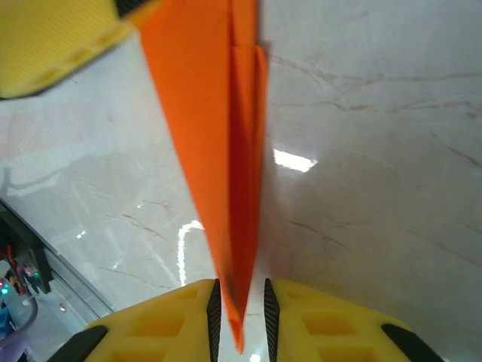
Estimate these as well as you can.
Question: Compute the displacement from the fingertips to the layered orange paper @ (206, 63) in the end-effector frame. Round it.
Answer: left 1 centimetre, up 7 centimetres, forward 2 centimetres

